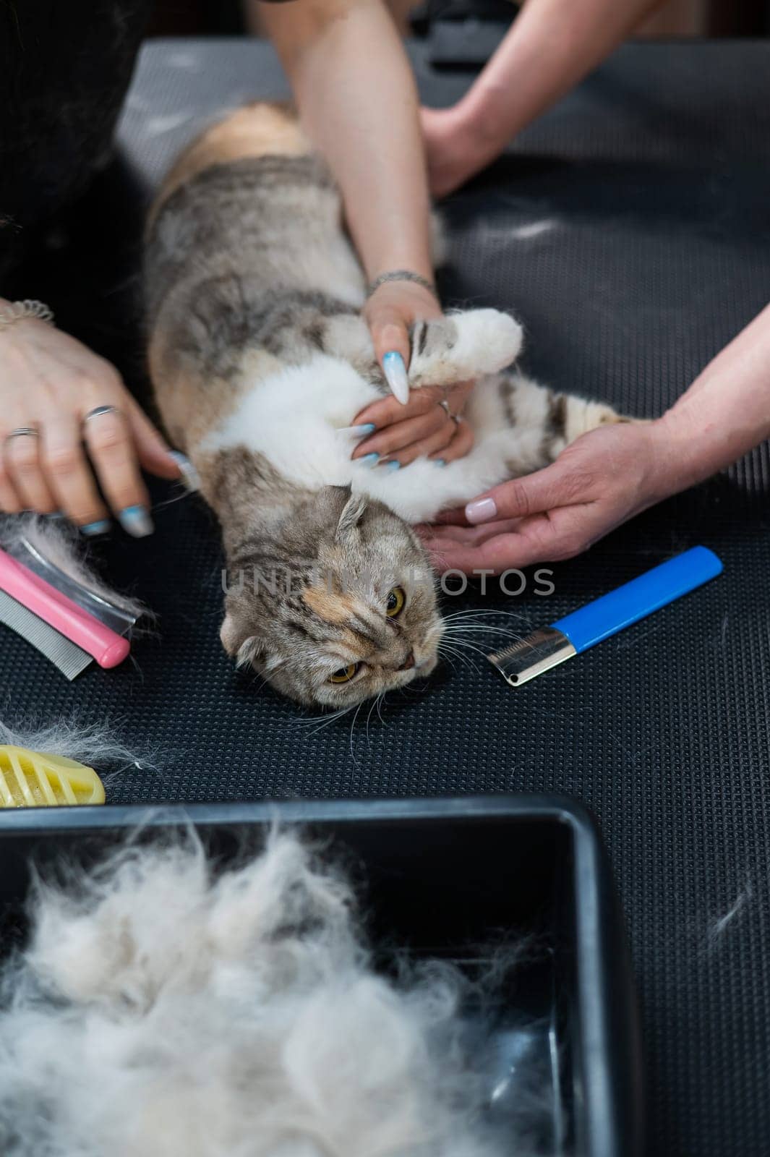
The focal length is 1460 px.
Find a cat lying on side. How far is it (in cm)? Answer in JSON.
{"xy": [293, 405], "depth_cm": 105.7}
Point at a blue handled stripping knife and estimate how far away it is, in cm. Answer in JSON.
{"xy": [605, 616], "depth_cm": 98.3}
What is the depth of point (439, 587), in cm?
102.9
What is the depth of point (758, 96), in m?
1.359
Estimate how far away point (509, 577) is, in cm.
102.5
